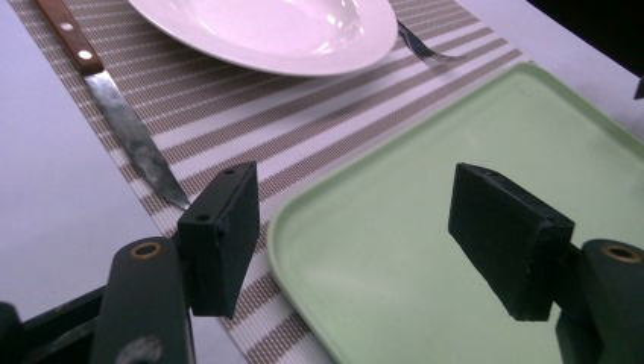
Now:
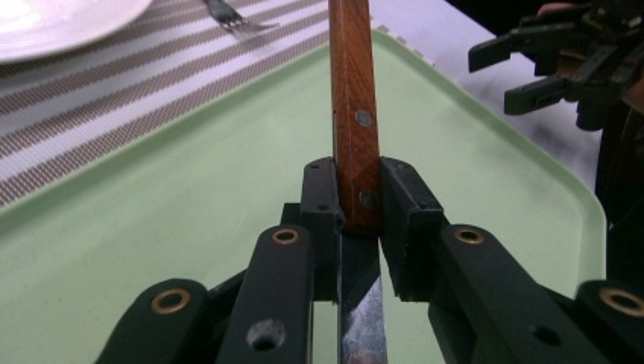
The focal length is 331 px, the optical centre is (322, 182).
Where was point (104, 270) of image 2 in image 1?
[391, 216]
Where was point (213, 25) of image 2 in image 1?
[410, 53]
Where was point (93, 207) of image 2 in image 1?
[375, 174]
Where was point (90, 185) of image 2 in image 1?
[374, 160]
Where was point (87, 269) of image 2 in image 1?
[381, 213]
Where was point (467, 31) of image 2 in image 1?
[604, 67]
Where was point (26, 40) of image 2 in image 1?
[341, 61]
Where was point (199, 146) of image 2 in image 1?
[426, 143]
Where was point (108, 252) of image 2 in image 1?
[390, 205]
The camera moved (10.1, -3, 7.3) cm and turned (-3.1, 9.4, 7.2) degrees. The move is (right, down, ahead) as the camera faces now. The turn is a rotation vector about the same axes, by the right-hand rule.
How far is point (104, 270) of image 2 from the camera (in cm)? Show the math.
In image 1: (391, 216)
Lens distortion: small
With the camera's turn undone = (391, 216) rotated by (3.1, -9.4, -7.2) degrees = (338, 192)
Parallax in x = 338 - 104 = 234 px
Pixels from centre = 338 - 322 = 16 px
Depth = (focal length * move right - pixels from centre * move ahead) / parallax = (331 * 10.1 - 16 * 7.3) / 234 = (3343.1 - 116.8) / 234 = 3226.3 / 234 = 13.8 cm
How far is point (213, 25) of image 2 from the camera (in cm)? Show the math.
In image 1: (410, 53)
Lens distortion: small
With the camera's turn undone = (410, 53) rotated by (3.1, -9.4, -7.2) degrees = (338, 29)
Parallax in x = 338 - 213 = 125 px
Pixels from centre = 338 - 322 = 16 px
Depth = (focal length * move right - pixels from centre * move ahead) / parallax = (331 * 10.1 - 16 * 7.3) / 125 = (3343.1 - 116.8) / 125 = 3226.3 / 125 = 25.8 cm
